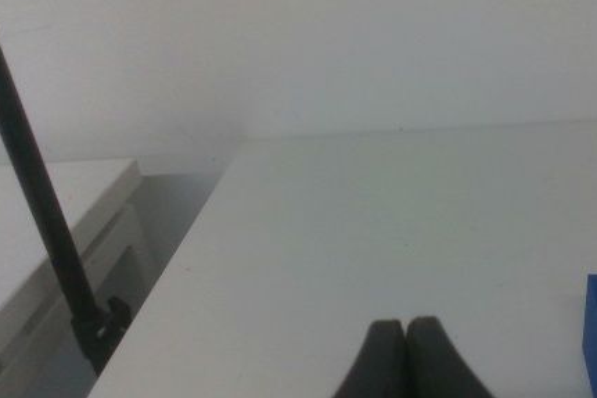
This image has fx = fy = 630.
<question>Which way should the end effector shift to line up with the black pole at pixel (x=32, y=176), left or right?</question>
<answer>I'm going with left.</answer>
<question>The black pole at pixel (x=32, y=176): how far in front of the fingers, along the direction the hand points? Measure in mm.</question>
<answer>288 millimetres.</answer>
